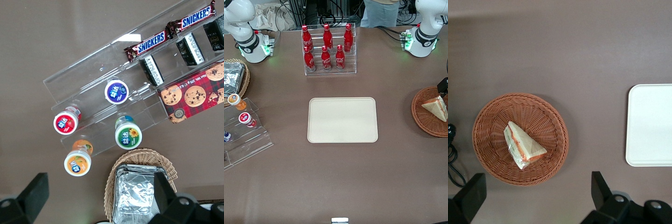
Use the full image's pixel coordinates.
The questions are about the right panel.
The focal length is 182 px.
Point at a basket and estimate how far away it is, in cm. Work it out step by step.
Location: (491, 154)
Endpoints: (472, 139), (568, 139)
Size in pixels = 568 − 472 = 96 px
Real size ≈ 29.0 cm
Depth = focal length × real size / size in pixels = 182 × 29.0 / 96 = 55.0 cm
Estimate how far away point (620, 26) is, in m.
0.517
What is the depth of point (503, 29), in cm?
53.3
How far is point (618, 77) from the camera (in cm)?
54.4
